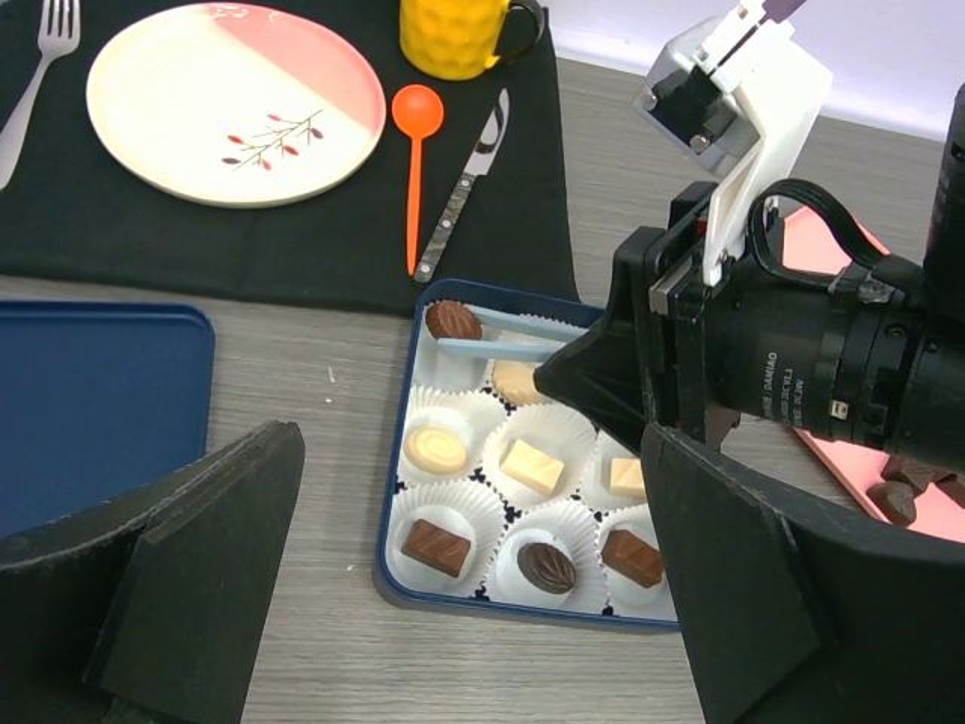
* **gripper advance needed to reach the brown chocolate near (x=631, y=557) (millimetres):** 52
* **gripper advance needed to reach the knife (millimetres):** 363
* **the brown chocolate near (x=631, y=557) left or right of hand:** right
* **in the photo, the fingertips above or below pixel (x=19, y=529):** above
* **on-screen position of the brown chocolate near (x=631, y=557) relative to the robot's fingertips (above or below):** below
